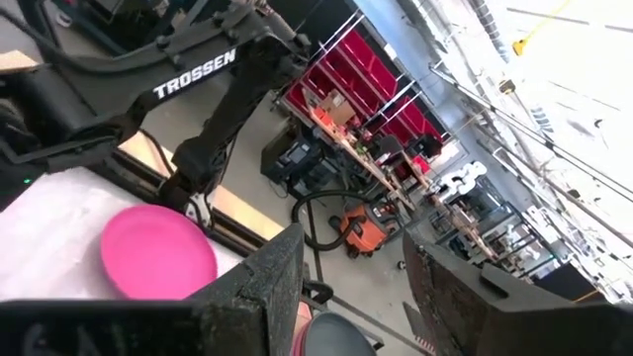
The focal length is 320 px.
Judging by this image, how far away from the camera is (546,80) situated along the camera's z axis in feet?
12.63

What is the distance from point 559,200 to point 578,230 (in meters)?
0.48

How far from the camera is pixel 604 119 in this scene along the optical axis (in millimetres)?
3495

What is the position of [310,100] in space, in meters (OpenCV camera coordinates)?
(-0.074, -0.773, 3.134)

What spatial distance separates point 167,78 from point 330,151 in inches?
111.84

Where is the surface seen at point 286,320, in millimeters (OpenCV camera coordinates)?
(-8, 35, 79)

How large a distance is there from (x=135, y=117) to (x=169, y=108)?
2.35m

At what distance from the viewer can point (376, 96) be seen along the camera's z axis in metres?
4.08

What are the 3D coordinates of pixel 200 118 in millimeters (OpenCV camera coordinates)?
(-965, -502, 2620)

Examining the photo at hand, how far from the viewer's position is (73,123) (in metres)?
0.24

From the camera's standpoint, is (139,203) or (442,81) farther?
(442,81)

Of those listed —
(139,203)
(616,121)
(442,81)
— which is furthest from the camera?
(442,81)

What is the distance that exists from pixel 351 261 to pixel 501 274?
9.773 feet

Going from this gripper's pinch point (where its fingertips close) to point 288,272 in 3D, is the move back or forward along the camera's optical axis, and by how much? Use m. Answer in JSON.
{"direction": "back", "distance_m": 0.030}

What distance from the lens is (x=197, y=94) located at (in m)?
2.85

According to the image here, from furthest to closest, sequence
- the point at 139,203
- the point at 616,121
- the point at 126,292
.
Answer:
the point at 616,121
the point at 139,203
the point at 126,292

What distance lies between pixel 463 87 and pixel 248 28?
15.826 ft

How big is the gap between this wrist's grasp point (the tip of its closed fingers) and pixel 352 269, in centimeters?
287.4

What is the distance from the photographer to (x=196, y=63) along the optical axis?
0.31m

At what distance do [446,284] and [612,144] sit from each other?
4.97 metres

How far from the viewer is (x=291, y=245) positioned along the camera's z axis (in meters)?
0.09

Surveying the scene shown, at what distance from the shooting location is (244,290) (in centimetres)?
6.2

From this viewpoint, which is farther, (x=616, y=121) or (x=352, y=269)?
(x=616, y=121)

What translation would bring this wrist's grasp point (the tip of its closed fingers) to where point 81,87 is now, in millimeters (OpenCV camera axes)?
(-201, -93, 146)

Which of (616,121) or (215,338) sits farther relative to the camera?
(616,121)

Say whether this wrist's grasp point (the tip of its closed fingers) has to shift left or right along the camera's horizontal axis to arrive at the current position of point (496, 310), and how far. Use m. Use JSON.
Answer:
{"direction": "right", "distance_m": 0.021}

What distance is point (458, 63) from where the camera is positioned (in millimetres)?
4404
